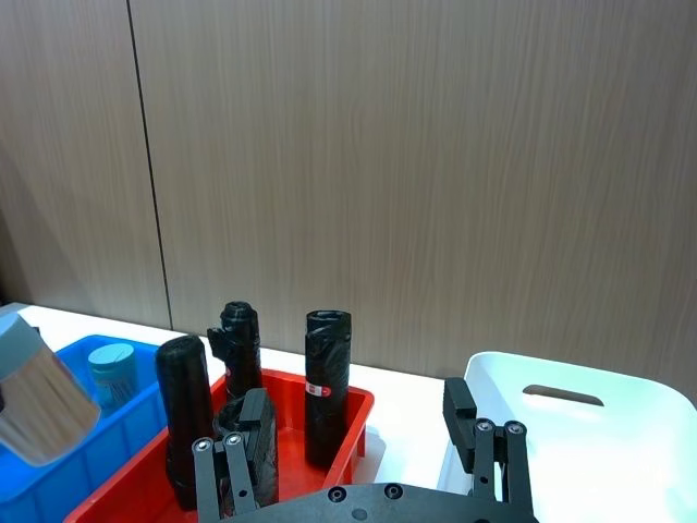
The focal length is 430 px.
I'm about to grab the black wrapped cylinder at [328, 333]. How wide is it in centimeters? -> 4.1 cm.
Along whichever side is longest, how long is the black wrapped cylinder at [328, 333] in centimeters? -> 16.3 cm.
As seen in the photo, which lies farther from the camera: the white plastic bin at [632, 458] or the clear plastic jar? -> The white plastic bin.
